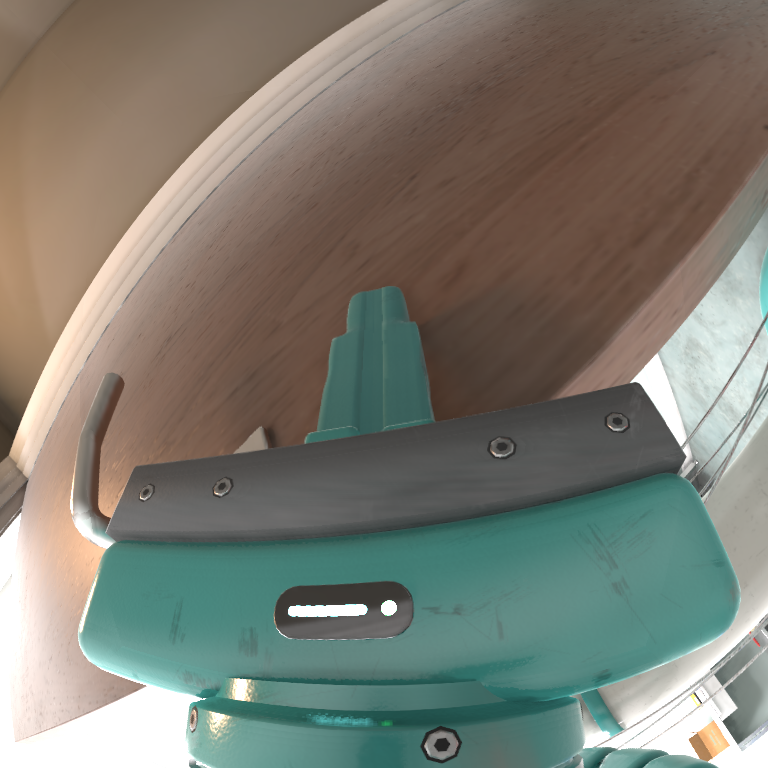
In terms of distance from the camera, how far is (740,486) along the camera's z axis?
488 mm

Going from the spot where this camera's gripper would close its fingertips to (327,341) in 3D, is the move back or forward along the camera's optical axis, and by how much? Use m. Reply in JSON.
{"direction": "forward", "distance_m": 0.034}

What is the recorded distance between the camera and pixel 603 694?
0.427m

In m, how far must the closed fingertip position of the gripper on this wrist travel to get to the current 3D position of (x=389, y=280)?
0.036

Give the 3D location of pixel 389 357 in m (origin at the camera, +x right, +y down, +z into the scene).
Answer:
(0.002, -0.007, 0.107)

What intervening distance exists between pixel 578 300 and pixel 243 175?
622 mm

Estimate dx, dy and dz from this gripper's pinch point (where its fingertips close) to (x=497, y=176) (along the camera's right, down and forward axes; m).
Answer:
(0.059, -0.077, 0.023)

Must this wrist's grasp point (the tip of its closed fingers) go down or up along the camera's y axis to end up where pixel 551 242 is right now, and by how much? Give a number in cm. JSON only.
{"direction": "up", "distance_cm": 2.7}

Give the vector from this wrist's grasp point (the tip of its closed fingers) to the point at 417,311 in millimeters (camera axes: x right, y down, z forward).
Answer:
(15, -2, 8)

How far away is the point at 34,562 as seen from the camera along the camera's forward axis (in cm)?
42.1

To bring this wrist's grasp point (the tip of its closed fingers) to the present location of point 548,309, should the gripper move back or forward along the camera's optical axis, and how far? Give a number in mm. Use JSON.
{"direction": "back", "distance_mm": 27}

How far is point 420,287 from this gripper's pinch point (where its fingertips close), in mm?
26

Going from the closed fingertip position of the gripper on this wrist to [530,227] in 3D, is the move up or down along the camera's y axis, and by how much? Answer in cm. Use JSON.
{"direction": "up", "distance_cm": 3.6}

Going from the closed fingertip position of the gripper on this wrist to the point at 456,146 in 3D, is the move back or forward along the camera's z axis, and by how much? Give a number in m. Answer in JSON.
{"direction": "forward", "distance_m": 0.060}

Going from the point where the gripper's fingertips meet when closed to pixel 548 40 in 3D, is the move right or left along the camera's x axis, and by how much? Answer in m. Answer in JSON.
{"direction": "right", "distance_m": 0.153}

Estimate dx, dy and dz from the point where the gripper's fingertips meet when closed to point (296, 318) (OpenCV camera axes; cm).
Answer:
(-4.8, -0.8, 6.2)

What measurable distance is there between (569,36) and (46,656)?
0.875 m

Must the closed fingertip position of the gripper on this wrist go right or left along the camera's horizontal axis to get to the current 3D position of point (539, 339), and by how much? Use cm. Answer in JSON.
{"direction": "right", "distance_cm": 5.2}

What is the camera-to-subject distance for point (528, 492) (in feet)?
0.171

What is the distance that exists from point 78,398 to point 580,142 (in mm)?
853
